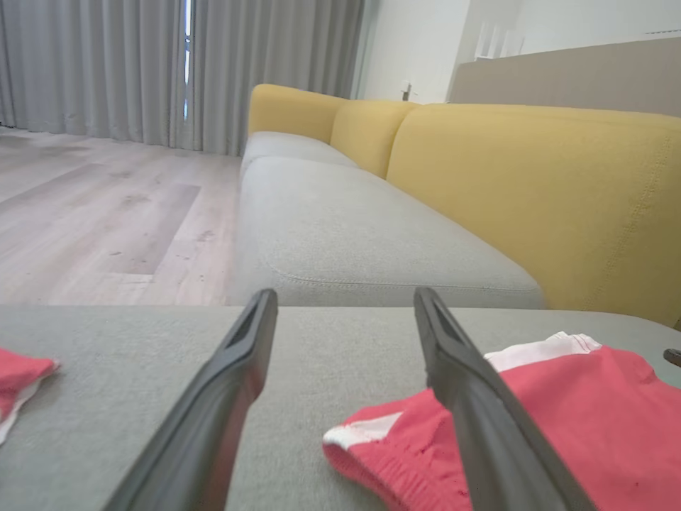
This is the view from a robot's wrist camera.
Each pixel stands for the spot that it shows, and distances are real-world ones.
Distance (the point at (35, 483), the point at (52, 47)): 386.2 cm.
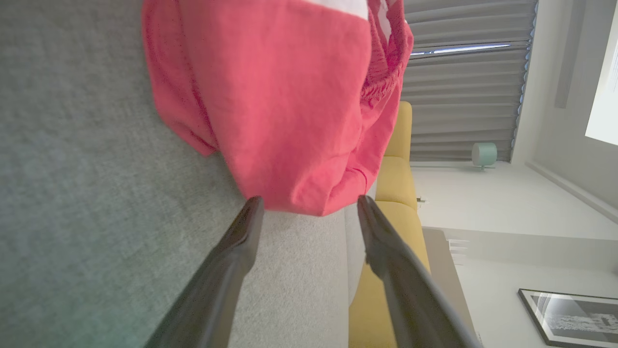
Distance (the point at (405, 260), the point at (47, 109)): 11.3 cm.
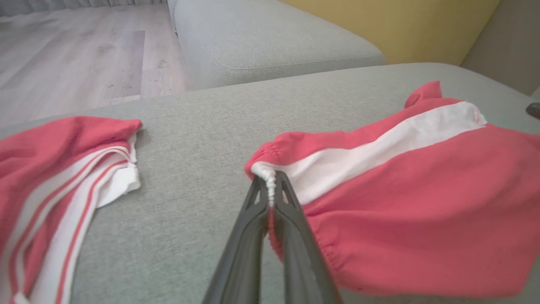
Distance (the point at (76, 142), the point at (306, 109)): 24.7 cm.
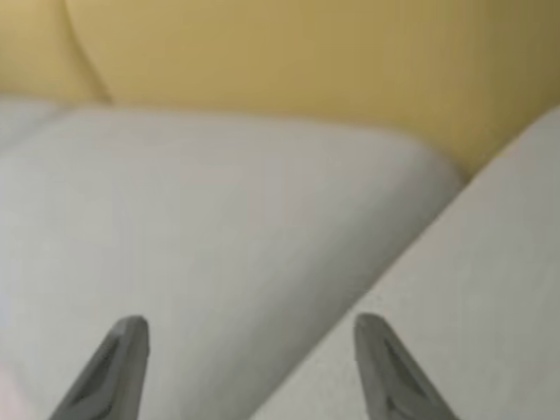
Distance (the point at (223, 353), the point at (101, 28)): 104.1 cm.
